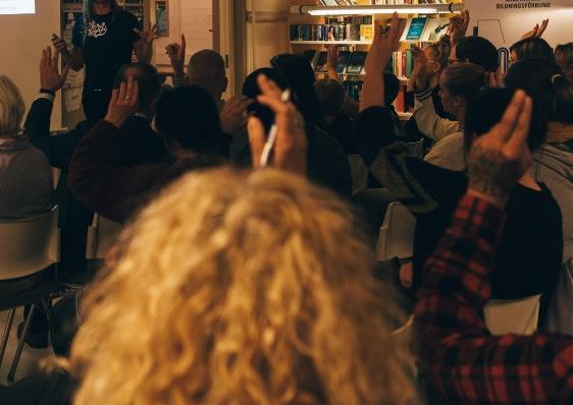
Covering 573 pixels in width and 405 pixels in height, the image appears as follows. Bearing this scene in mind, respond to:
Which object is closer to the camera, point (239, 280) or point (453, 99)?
point (239, 280)

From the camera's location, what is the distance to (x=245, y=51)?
9758mm

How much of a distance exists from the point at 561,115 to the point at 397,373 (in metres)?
2.18

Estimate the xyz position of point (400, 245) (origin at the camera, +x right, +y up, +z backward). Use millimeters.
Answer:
(476, -181, -4120)

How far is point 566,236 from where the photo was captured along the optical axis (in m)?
2.94

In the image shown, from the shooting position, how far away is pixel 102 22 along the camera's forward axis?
633 cm

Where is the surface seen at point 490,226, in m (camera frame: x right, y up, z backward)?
(0.33, -0.04, -1.56)

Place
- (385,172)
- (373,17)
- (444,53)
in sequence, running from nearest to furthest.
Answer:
1. (385,172)
2. (444,53)
3. (373,17)

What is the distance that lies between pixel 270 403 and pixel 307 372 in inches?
1.9

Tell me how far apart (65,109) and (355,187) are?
163 inches

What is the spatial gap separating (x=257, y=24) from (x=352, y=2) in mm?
986

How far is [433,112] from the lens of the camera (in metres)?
4.78

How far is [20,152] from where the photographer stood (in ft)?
12.4

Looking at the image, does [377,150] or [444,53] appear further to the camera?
[444,53]

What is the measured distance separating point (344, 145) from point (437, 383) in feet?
11.2

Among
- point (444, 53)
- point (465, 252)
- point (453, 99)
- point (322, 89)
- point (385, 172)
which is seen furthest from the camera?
point (444, 53)

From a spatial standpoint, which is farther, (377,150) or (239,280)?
(377,150)

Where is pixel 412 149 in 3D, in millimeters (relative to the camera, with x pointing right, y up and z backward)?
(564, 240, -4389)

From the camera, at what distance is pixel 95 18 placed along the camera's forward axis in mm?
6371

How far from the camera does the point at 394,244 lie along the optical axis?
409 cm

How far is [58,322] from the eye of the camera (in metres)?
3.38

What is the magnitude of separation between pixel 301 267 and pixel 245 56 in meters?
8.97

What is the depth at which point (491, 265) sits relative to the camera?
5.23ft
